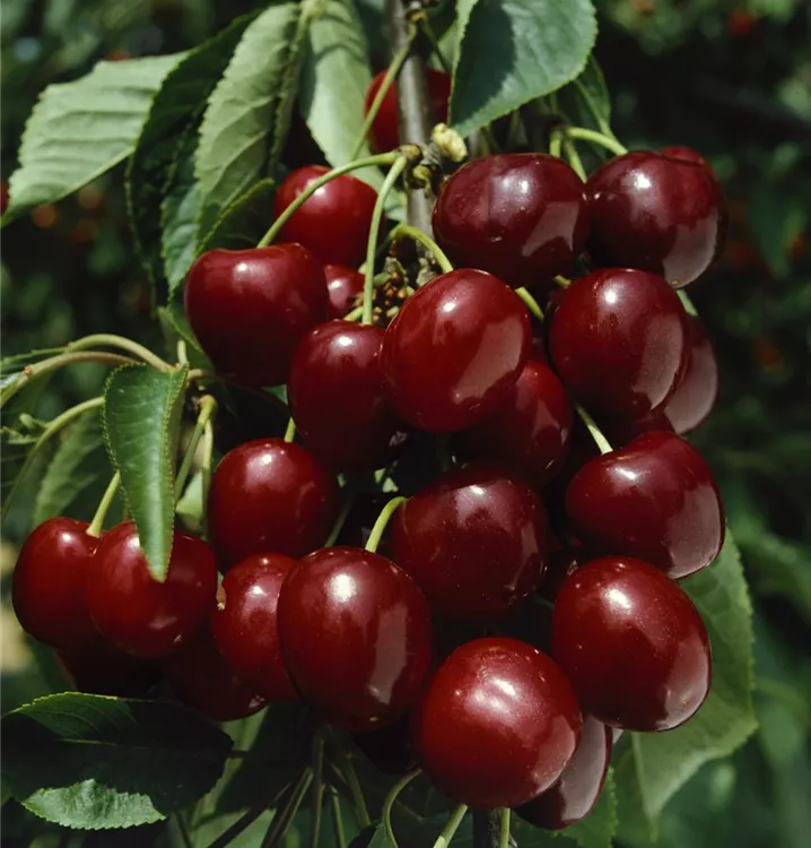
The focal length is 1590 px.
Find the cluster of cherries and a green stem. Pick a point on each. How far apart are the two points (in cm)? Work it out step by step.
Cluster of cherries: at (465, 521), depth ≈ 22.3 cm
Green stem: at (374, 238), depth ≈ 24.8 cm
Difference in the image plane ≈ 4.5 cm
Depth difference = 24.8 - 22.3 = 2.5 cm
Straight-line distance = sqrt(difference in the image plane^2 + depth difference^2) = sqrt(4.5^2 + 2.5^2) = 5.1 cm
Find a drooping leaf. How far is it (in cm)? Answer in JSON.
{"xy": [146, 451], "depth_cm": 22.8}
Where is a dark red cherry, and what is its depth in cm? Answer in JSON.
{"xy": [354, 636], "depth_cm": 21.4}
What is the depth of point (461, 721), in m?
0.21
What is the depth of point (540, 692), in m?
0.21
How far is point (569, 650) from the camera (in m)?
0.22
